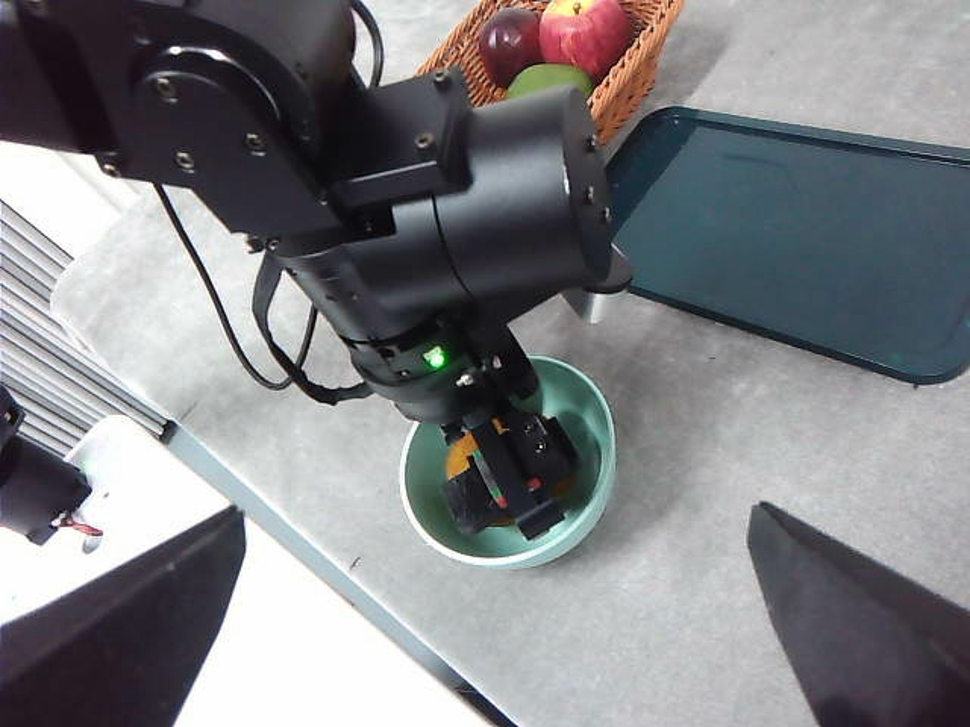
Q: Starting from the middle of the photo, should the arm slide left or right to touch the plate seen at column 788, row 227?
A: right
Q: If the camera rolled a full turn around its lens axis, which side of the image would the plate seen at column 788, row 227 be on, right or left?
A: right
